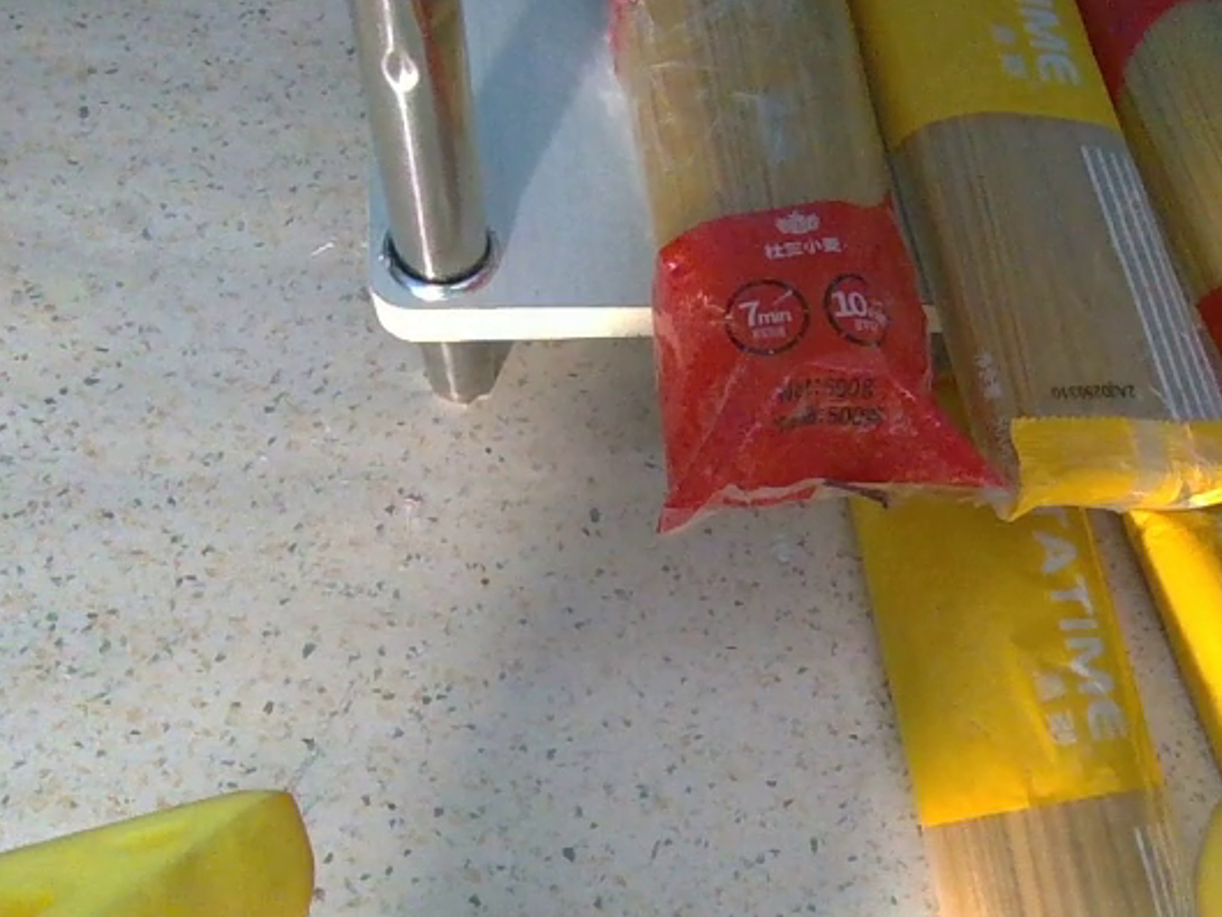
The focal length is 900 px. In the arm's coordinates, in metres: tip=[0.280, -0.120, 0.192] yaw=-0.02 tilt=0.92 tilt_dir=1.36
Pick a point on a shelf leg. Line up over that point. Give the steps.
Shelf leg: pixel (426, 125)
Going straight down, the gripper lands at: (598, 890)
Error right in the picture ~ -0.059 m
Error up in the picture ~ 0.151 m
Picture right, in the arm's axes = (cos(yaw), sin(yaw)) = (cos(-0.02), sin(-0.02)) = (1.000, -0.020)
Picture up, in the arm's axes = (-sin(yaw), cos(yaw)) = (0.020, 1.000)
Move = error right * picture right + error up * picture up = -0.059 * (1.000, -0.020) + 0.151 * (0.020, 1.000) = (-0.056, 0.152) m
Goal = tip + move = (0.280, -0.120) + (-0.056, 0.152) = (0.224, 0.032) m
Distance to move = sqrt((-0.056)**2 + 0.152**2) = 0.162 m
Lined up before the move (within 0.02 m)? 0.162 >= 0.02, so no
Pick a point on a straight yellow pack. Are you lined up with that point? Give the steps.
Straight yellow pack: pixel (1015, 726)
Going straight down, the gripper lands at: (598, 890)
Error right in the picture ~ 0.117 m
Error up in the picture ~ 0.046 m
Picture right, in the arm's axes = (cos(yaw), sin(yaw)) = (cos(-0.02), sin(-0.02)) = (1.000, -0.020)
Picture up, in the arm's axes = (-sin(yaw), cos(yaw)) = (0.020, 1.000)
Move = error right * picture right + error up * picture up = 0.117 * (1.000, -0.020) + 0.046 * (0.020, 1.000) = (0.118, 0.044) m
Goal = tip + move = (0.280, -0.120) + (0.118, 0.044) = (0.398, -0.076) m
Distance to move = sqrt(0.118**2 + 0.044**2) = 0.126 m
Lined up (within 0.02 m)? 0.126 >= 0.02, so no
